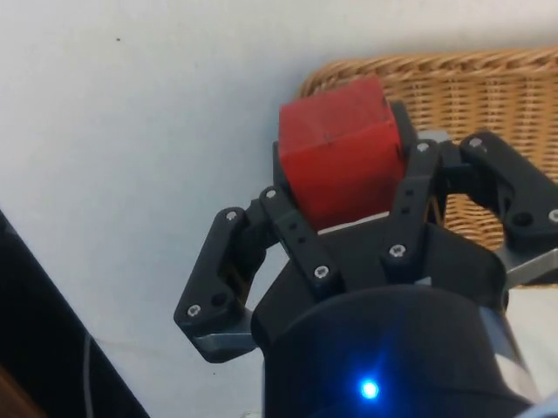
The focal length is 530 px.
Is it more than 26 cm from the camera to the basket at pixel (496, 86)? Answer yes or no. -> yes
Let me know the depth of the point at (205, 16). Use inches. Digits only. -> 14.0
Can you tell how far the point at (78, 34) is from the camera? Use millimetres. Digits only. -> 373
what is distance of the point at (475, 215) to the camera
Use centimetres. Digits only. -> 42.8
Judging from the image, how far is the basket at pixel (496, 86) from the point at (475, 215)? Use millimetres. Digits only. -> 111
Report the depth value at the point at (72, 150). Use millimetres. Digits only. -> 438
